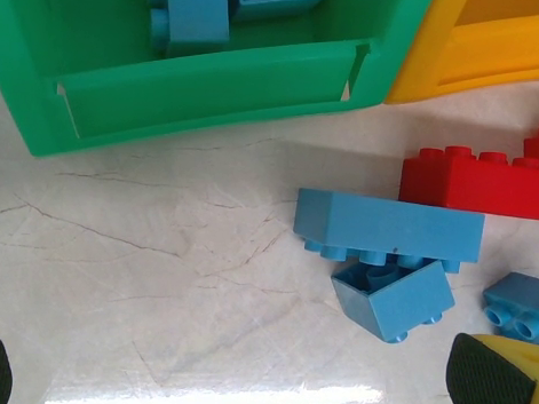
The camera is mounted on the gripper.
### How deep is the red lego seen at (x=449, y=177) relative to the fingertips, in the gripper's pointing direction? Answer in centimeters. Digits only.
8.3

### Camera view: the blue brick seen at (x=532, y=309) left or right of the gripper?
right

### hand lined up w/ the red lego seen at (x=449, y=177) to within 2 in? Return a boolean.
false

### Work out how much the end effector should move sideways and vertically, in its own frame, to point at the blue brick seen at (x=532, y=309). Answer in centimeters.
right: 12.4, down: 5.0

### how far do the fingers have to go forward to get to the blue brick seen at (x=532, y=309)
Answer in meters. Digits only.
0.072

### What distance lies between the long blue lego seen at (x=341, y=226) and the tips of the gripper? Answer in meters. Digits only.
0.079

